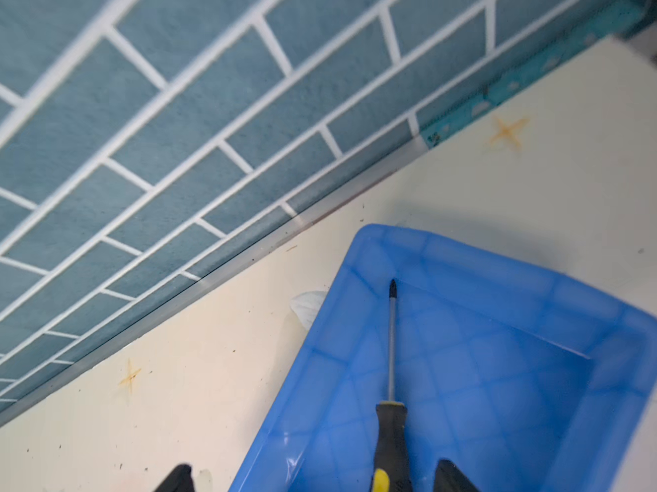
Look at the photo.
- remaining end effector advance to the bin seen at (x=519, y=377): 3.2 inches
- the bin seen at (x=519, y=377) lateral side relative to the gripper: Right
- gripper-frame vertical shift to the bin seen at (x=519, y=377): Down by 1.6 inches
